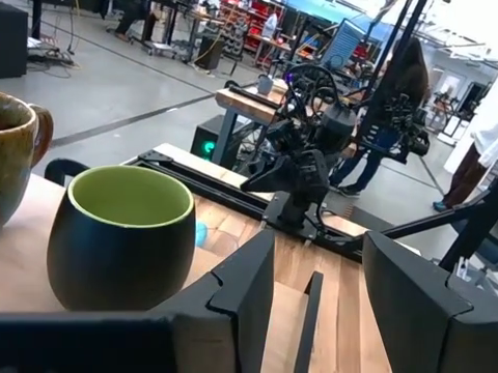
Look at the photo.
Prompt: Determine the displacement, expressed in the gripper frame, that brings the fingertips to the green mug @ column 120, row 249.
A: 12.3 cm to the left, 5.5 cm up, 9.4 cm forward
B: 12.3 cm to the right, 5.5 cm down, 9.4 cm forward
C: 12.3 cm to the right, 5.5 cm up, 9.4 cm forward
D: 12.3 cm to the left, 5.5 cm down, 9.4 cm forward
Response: D: 12.3 cm to the left, 5.5 cm down, 9.4 cm forward

